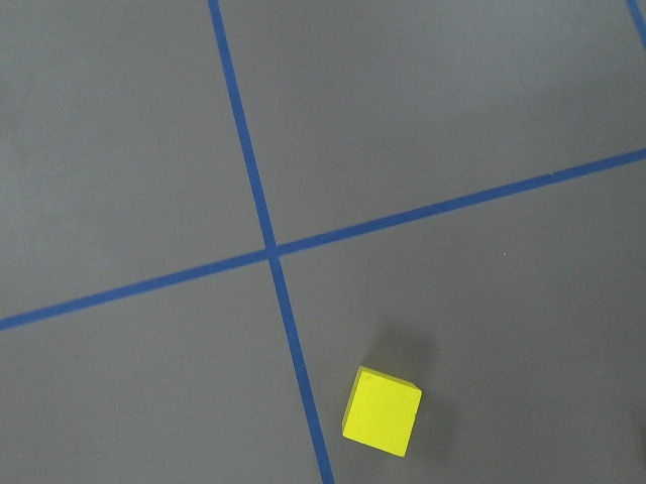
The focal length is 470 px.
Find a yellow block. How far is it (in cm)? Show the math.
Pixel: (385, 400)
Opposite edges: (370, 445), (393, 377)
Apparent size = sqrt((393 - 370)^2 + (445 - 377)^2) = 72 px
Actual size ≈ 5.5 cm
Depth = focal length * actual size / apparent size = 470 * 5.5 / 72 = 35.9 cm
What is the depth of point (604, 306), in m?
0.418
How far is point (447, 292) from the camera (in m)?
0.423
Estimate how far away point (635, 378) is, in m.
0.408
